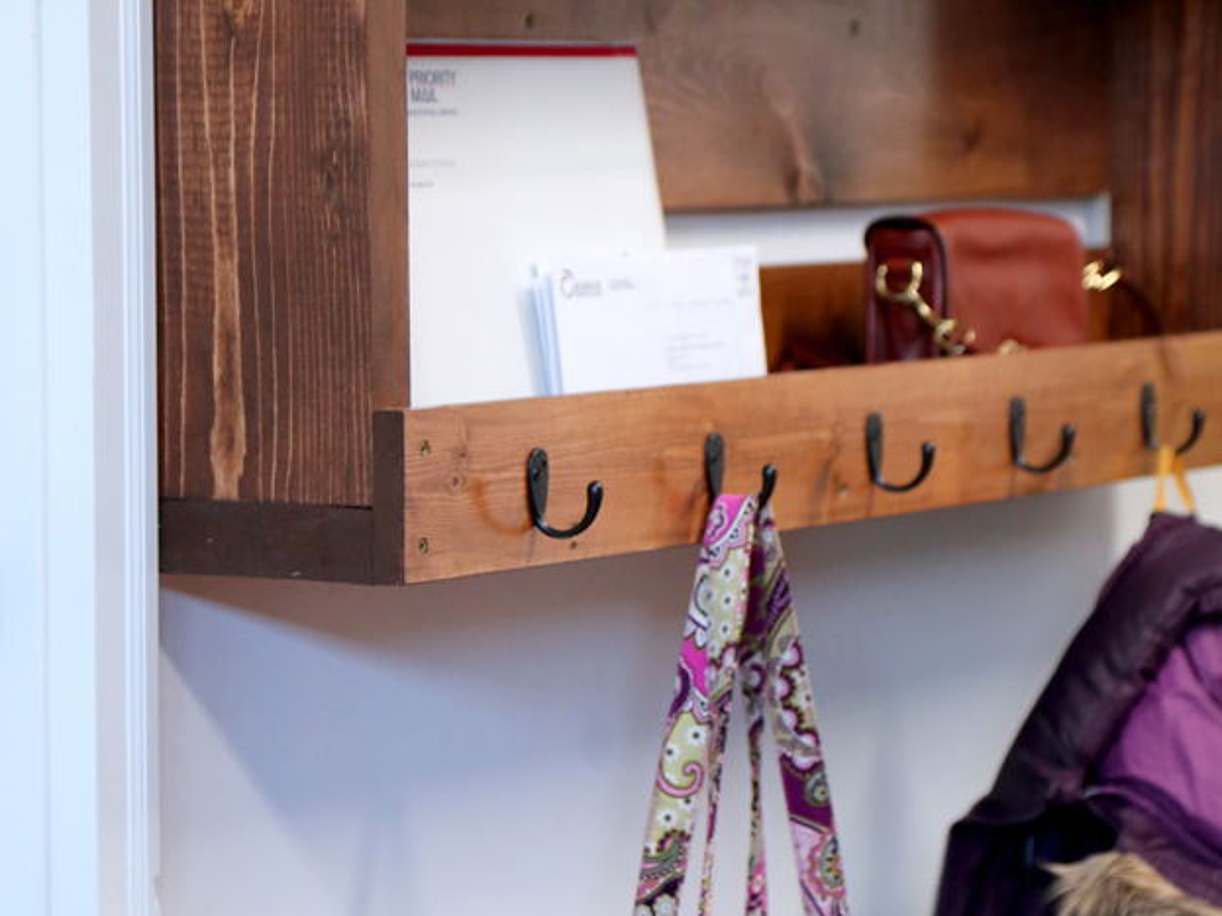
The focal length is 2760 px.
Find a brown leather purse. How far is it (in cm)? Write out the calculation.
Position in the image: (977, 285)
Endpoints: (867, 291), (1120, 277)
Size in the image = sqrt((1120 - 867)^2 + (291 - 277)^2) = 253 px
Real size: about 17.1 cm
Depth = focal length * real size / size in the image = 2760 * 17.1 / 253 = 186.5 cm
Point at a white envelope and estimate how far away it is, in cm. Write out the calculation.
Position in the image: (512, 201)
Endpoints: (444, 403), (561, 50)
Size in the image = sqrt((561 - 444)^2 + (403 - 50)^2) = 372 px
Real size: about 22.9 cm
Depth = focal length * real size / size in the image = 2760 * 22.9 / 372 = 169.9 cm
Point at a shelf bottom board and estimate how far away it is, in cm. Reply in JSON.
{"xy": [760, 428], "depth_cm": 166.6}
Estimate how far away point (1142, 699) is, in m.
1.867
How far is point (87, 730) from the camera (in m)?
1.575
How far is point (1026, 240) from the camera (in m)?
1.888
